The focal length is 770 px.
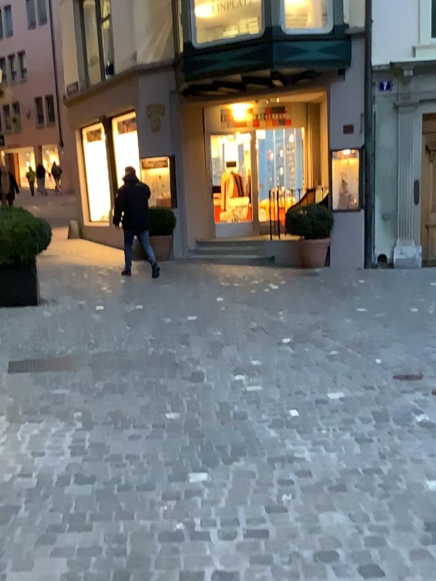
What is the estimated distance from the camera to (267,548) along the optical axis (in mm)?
2743

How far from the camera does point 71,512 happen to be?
3077mm

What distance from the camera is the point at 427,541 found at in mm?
2779

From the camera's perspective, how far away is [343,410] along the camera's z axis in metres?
4.47

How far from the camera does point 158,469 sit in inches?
140

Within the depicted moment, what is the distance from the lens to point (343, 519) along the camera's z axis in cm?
298

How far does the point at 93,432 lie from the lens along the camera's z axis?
4096 mm

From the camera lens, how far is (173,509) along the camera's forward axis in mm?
3113

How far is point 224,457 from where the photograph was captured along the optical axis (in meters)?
3.70
